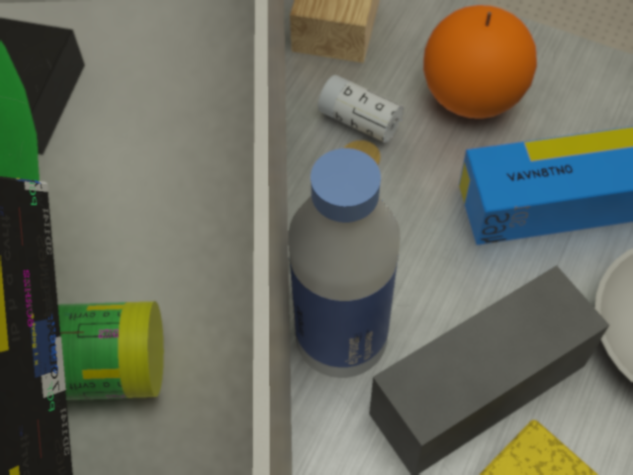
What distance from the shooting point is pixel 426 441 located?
44.1 cm

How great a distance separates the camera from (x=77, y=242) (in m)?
0.560

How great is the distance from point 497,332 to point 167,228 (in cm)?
21.4

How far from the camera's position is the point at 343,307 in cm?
44.0

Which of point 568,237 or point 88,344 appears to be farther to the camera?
point 568,237

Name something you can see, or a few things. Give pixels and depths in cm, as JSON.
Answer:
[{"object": "bottle", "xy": [343, 266], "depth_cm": 41.4}]

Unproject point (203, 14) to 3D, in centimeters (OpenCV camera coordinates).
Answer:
(-8.1, -16.0, 65.7)

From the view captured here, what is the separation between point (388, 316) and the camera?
481 mm

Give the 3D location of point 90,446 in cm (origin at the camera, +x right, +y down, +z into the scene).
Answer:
(-12.2, 11.3, 49.4)

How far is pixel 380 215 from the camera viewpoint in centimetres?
41.1

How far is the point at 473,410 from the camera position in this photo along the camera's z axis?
0.449 m

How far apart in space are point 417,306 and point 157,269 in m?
0.156

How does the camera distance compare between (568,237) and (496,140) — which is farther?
(496,140)

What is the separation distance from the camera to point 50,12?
0.660 m

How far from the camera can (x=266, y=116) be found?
13.12 inches

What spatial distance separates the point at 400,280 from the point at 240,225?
0.103 metres

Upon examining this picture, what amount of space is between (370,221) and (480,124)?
0.750 feet
